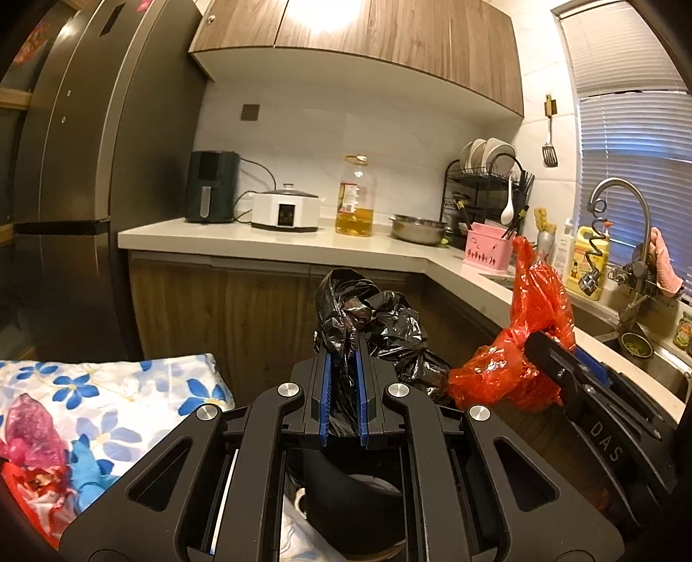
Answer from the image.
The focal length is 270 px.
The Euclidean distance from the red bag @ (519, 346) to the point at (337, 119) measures 51.1 inches.
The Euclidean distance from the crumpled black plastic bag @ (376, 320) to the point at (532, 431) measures 16.9 inches.
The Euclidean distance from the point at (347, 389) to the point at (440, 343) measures 25.7 inches.
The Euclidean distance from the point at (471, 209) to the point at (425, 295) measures 23.8 inches.
